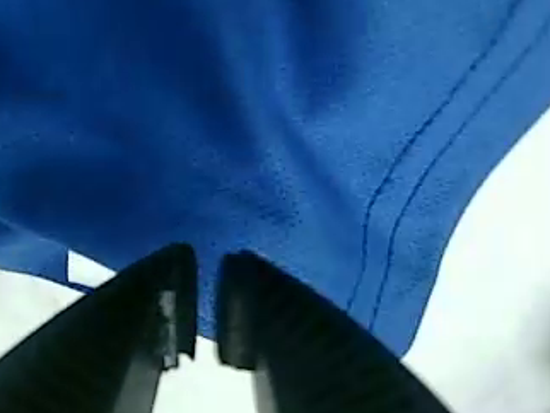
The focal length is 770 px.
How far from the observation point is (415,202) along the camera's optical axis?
0.541 ft

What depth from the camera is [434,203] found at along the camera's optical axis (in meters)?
0.165

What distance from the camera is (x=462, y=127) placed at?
15.4 centimetres

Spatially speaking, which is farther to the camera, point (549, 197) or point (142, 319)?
point (549, 197)

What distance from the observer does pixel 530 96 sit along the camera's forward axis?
0.490 ft

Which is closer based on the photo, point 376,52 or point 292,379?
point 292,379

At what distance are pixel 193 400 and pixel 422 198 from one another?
3.56 inches

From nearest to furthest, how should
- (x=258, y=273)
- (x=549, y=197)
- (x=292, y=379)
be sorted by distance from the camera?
(x=292, y=379), (x=258, y=273), (x=549, y=197)

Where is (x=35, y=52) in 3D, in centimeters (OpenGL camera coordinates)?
(-4.8, 3.1, -15.0)

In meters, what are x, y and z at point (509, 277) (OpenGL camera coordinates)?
(0.053, -0.016, -0.177)

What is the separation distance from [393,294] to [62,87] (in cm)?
8.8

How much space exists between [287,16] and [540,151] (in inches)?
2.29

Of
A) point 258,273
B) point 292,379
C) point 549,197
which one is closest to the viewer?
point 292,379

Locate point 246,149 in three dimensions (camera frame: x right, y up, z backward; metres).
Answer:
(-0.006, 0.012, -0.157)

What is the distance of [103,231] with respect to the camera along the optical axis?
16.8 cm

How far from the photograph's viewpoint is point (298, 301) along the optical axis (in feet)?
0.399

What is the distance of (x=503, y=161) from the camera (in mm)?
159

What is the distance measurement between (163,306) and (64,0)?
0.064 m

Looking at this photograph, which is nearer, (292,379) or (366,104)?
(292,379)

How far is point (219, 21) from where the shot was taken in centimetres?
14.4

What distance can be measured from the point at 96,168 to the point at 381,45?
0.065 meters

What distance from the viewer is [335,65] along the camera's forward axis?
5.73 inches

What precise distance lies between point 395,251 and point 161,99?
6.2 centimetres
